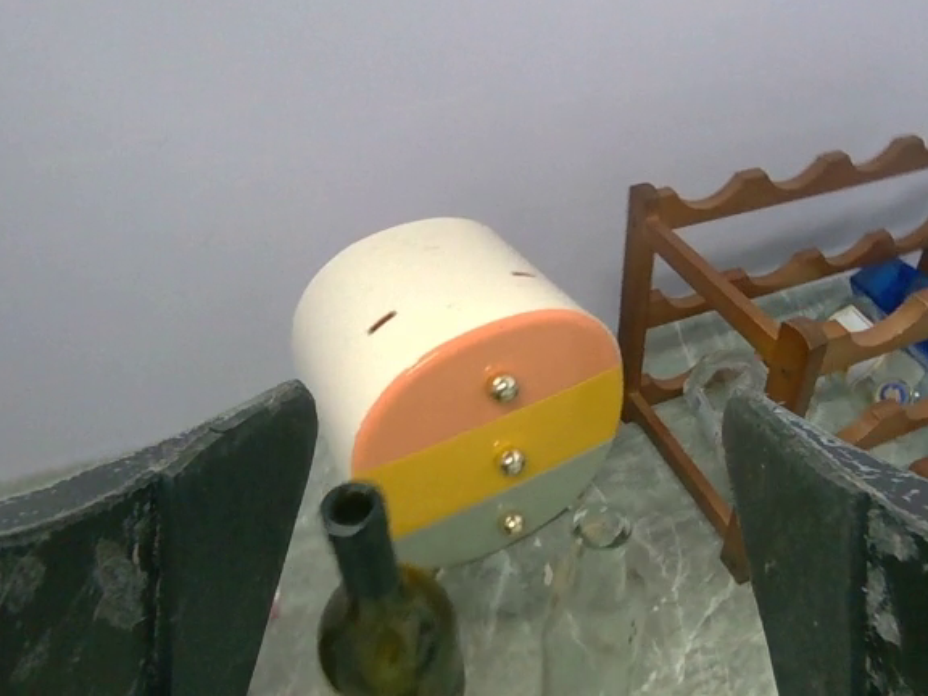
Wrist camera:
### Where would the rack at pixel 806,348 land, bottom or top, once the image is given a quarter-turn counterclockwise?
top

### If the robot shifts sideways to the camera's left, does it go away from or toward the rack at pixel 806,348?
away from

